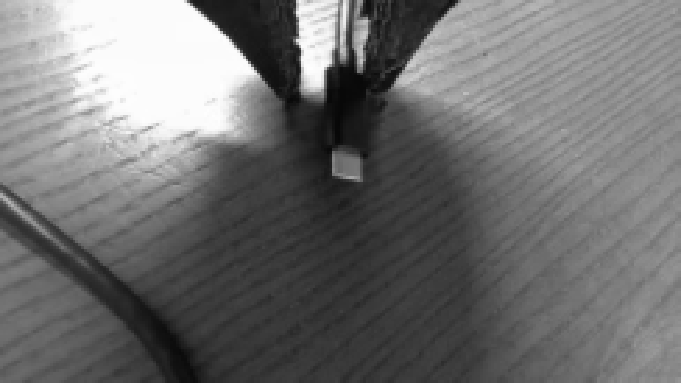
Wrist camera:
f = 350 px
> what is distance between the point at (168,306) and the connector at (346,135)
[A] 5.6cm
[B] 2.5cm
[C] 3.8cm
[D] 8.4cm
[A] 5.6cm
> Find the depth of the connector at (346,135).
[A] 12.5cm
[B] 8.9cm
[B] 8.9cm
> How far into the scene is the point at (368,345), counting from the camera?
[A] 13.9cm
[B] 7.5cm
[B] 7.5cm
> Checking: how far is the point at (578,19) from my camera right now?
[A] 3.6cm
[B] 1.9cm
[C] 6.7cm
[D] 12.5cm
[D] 12.5cm
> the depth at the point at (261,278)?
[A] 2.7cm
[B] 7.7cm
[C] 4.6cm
[B] 7.7cm
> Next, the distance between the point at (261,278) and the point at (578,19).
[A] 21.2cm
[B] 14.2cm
[B] 14.2cm
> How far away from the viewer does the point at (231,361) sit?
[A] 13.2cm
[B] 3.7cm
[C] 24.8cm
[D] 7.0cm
[D] 7.0cm
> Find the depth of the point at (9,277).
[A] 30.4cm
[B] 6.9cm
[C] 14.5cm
[B] 6.9cm
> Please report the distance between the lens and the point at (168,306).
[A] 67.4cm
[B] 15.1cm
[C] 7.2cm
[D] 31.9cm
[C] 7.2cm
